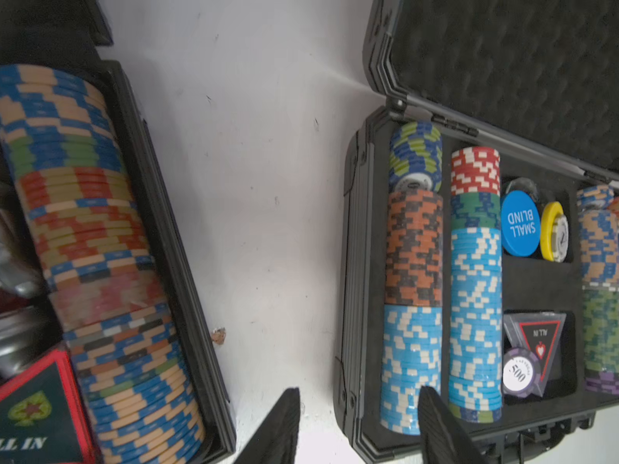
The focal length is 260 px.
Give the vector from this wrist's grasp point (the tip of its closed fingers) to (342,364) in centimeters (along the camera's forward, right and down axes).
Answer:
(7.9, 1.3, 3.1)

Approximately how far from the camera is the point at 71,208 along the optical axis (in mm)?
128

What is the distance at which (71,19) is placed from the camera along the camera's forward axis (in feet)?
0.459

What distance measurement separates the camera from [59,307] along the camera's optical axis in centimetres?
12.7

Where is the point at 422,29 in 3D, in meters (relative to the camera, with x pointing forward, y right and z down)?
(0.151, 0.068, -0.112)

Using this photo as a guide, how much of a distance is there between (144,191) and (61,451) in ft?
0.390

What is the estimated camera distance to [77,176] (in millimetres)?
130

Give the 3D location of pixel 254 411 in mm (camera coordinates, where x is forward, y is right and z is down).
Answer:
(178, -36, 115)

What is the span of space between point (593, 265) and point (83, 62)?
39.4cm

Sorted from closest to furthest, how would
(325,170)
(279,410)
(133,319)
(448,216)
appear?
1. (279,410)
2. (133,319)
3. (448,216)
4. (325,170)

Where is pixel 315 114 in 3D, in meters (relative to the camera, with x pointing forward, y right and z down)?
(0.212, 0.006, -0.088)

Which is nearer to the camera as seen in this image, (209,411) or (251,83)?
(209,411)

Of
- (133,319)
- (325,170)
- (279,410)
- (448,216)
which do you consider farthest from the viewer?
(325,170)

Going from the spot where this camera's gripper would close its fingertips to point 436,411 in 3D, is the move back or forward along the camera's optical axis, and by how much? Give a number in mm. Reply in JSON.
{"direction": "back", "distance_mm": 22}

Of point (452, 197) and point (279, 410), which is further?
point (452, 197)

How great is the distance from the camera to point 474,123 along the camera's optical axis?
18.5 centimetres

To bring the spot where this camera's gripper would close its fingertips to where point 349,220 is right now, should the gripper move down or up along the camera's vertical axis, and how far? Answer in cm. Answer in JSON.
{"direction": "up", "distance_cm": 6.0}

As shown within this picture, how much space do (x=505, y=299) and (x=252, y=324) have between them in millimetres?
195

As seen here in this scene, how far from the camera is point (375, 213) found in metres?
0.156

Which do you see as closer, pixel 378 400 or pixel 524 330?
pixel 378 400

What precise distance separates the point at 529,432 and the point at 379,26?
0.303 m

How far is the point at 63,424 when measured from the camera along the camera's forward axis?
0.423 ft

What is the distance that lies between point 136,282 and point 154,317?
0.018 metres

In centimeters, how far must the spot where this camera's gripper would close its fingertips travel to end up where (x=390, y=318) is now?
7.0

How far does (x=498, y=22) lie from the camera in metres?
0.160

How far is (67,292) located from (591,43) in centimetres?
36.5

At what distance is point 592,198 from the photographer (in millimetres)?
220
